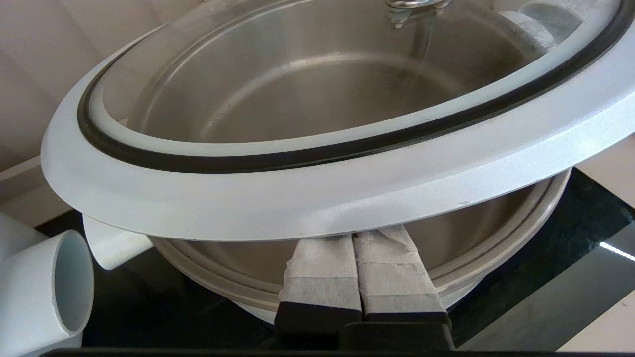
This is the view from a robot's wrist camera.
Seen from the camera, of the surface at column 581, row 307 and the surface at column 21, row 301 the further one is the surface at column 581, row 307.
Seen from the camera, of the surface at column 42, row 106 and the surface at column 572, row 207 the further one is the surface at column 42, row 106.
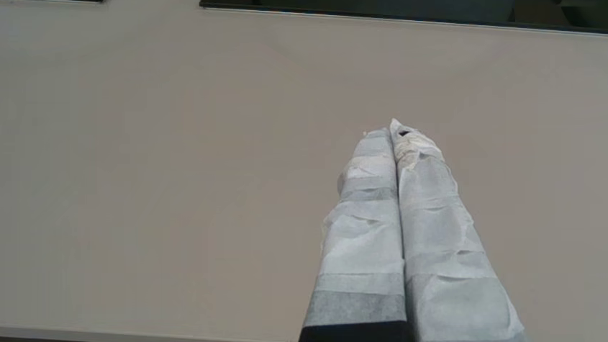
Seen from the camera, of the surface at column 46, row 290 and the surface at column 514, row 33 the further one is the surface at column 514, row 33.
Seen from the camera, of the surface at column 378, row 42 and the surface at column 98, row 230 the further one is the surface at column 378, row 42.
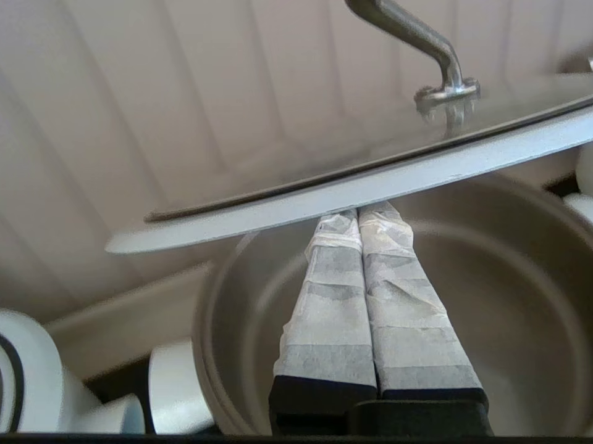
Seen from the camera, of the surface at column 202, row 402 and the surface at column 10, row 55 the further one is the surface at column 10, row 55.
Seen from the camera, of the surface at column 33, row 105 and the surface at column 332, row 80 the further one is the surface at column 332, row 80.
